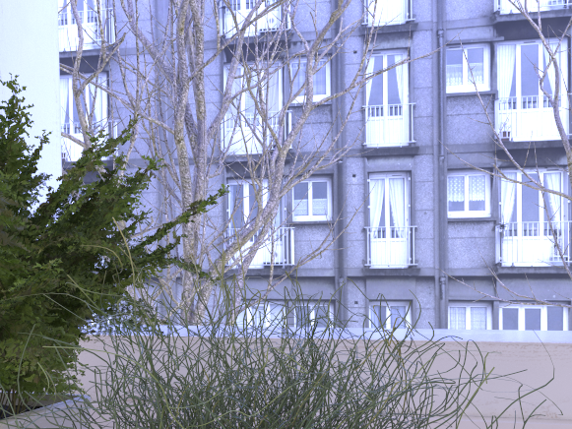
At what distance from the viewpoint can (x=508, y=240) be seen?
4450 millimetres

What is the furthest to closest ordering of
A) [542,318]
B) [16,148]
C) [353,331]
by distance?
[542,318], [353,331], [16,148]

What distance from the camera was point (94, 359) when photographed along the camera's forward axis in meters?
1.46

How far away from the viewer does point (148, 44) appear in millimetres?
3440

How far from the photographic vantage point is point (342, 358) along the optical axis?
1.31 meters

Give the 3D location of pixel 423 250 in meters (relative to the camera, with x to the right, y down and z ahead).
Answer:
(0.73, 0.19, 4.60)

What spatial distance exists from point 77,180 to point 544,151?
3.82 metres

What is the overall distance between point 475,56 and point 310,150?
3.31 ft

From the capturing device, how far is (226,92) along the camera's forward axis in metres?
3.63

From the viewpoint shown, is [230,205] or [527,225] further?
[230,205]

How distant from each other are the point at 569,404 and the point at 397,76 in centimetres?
363

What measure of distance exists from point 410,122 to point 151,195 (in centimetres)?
158

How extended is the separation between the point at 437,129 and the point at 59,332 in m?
3.94

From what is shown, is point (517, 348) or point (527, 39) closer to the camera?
point (517, 348)

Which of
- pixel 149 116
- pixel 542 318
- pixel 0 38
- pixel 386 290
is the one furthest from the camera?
pixel 386 290

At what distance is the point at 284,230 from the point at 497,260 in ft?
3.90

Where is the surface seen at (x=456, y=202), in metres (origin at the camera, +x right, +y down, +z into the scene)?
(0.89, -0.07, 4.55)

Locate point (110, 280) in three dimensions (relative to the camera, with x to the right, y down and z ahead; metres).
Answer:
(-0.18, 0.07, 0.91)

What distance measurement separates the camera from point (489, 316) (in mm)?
4466

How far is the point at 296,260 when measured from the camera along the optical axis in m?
4.84

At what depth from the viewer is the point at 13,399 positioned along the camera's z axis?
35.2 inches

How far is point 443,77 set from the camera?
4.60 m
